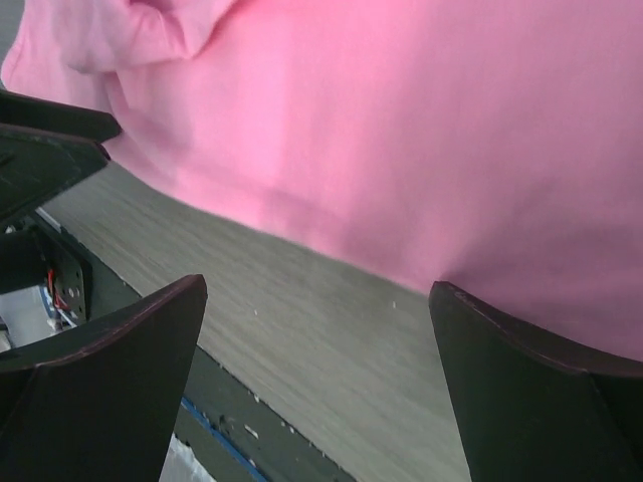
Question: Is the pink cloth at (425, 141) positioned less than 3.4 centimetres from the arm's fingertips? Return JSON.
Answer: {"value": false}

